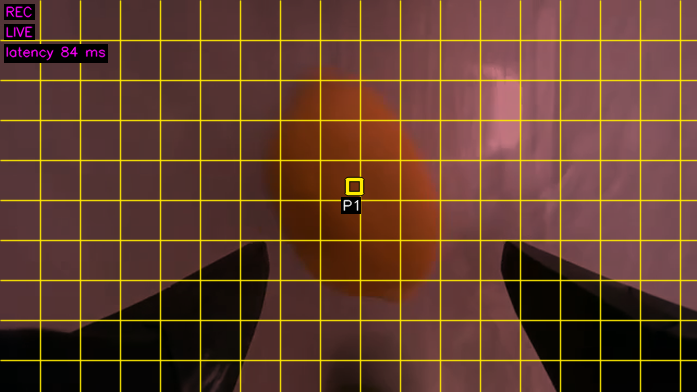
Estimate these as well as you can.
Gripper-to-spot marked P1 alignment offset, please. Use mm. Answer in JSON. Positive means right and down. {"right_mm": -9, "down_mm": -6}
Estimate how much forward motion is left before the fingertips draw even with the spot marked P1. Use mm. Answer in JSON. {"estimate_mm": 51}
